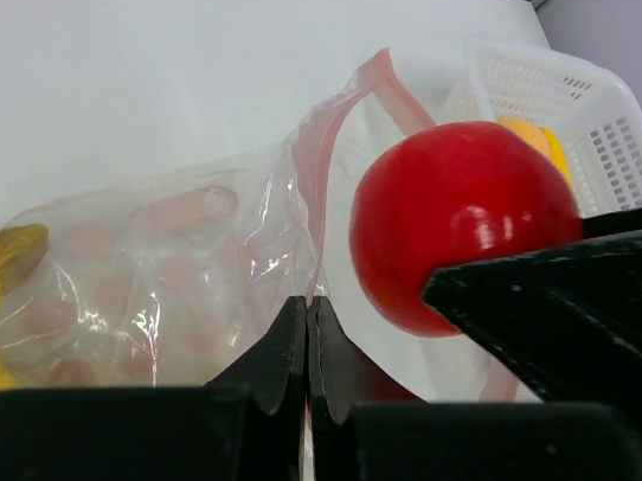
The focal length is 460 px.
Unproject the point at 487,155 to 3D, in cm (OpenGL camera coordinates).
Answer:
(5.2, 2.6, -14.6)

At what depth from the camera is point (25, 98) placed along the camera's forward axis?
31.1cm

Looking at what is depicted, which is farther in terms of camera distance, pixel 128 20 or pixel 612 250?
pixel 128 20

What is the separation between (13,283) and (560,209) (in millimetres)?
290

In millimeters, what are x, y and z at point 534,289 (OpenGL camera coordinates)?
(55, -13, -121)

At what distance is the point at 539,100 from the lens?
0.51m

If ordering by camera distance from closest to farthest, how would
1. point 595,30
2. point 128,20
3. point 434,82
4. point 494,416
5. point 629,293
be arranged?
point 494,416
point 629,293
point 128,20
point 434,82
point 595,30

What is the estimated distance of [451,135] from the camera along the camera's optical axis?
15.4cm

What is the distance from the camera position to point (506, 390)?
0.41 metres

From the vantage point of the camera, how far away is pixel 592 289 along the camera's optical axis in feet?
0.37

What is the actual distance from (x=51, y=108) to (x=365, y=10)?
357 millimetres

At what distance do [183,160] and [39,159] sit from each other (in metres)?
0.10

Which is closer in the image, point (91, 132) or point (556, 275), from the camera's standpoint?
point (556, 275)

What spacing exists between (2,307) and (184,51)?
0.804 feet

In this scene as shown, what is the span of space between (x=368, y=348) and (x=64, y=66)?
1.031 feet

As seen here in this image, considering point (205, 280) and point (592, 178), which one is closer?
point (205, 280)

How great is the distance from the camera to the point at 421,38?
0.55 metres

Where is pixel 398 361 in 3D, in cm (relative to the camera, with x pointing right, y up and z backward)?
(6.3, -10.0, -38.0)

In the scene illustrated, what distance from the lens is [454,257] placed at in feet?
0.45

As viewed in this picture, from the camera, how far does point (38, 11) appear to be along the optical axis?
0.34 meters

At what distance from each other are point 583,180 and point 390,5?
307mm

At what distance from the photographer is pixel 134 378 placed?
0.29m

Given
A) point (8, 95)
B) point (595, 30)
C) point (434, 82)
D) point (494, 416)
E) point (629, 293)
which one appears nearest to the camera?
point (494, 416)
